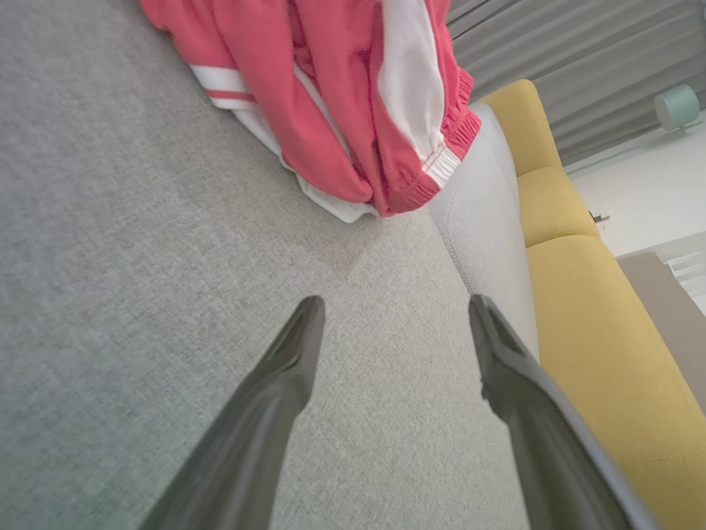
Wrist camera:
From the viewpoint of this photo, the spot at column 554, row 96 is 3.08 metres away.
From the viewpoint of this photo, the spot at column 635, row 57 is 2.74 metres away.
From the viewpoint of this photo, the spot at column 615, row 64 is 2.81 metres away.
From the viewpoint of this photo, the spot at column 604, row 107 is 2.97 metres away.
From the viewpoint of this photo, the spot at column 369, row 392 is 0.20 metres away.
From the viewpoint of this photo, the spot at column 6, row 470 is 0.09 metres away.
